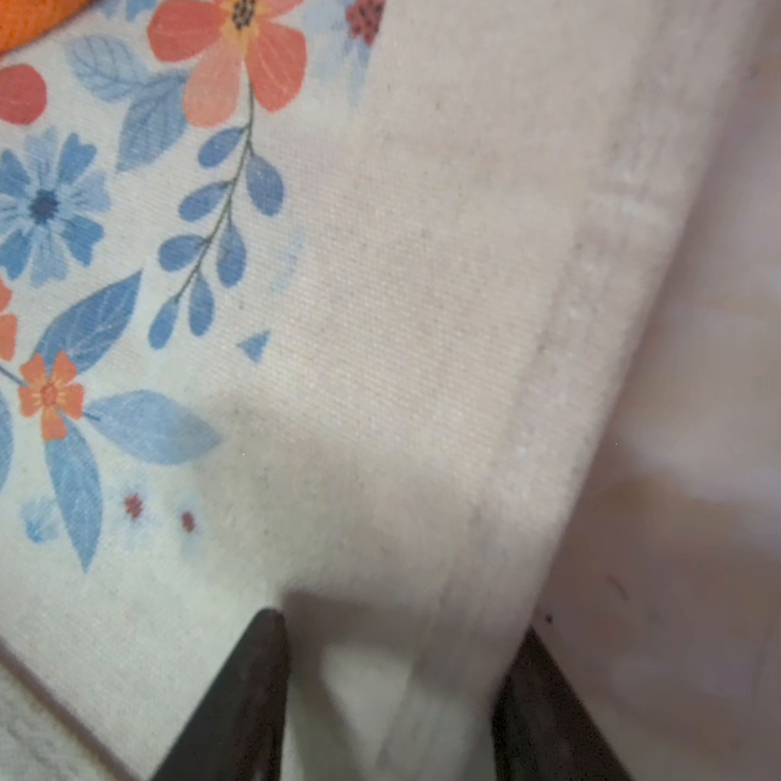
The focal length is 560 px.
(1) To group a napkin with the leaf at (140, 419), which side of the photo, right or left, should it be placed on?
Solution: left
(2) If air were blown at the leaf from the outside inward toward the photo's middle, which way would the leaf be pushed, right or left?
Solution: right
